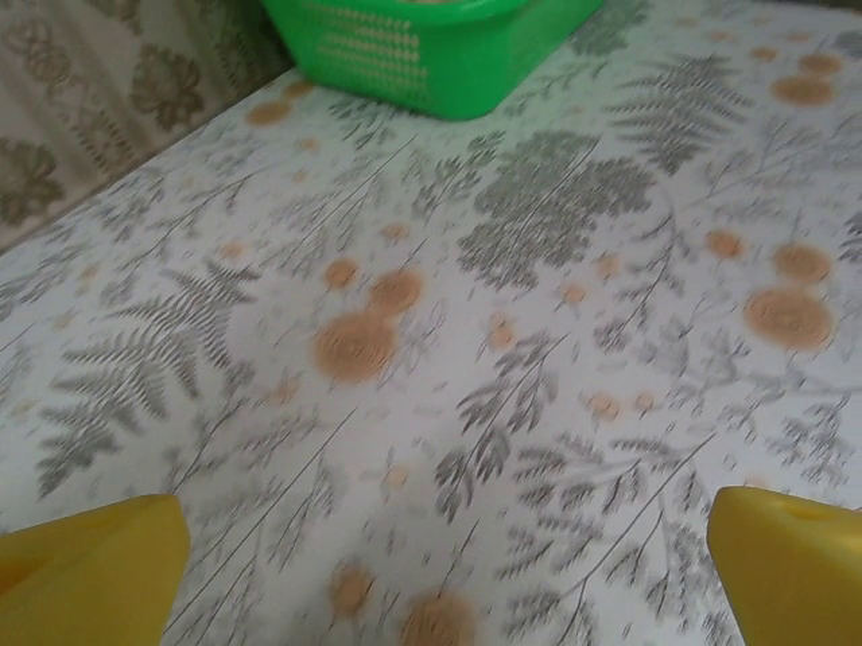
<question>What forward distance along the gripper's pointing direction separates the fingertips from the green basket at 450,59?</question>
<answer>0.311 m</answer>
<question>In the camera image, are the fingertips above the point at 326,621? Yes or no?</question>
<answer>yes</answer>
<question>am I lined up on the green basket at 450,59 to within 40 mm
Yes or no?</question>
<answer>no</answer>
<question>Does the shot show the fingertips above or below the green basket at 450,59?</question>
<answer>below</answer>
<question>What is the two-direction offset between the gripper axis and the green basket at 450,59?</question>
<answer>0.007 m to the right / 0.078 m up</answer>
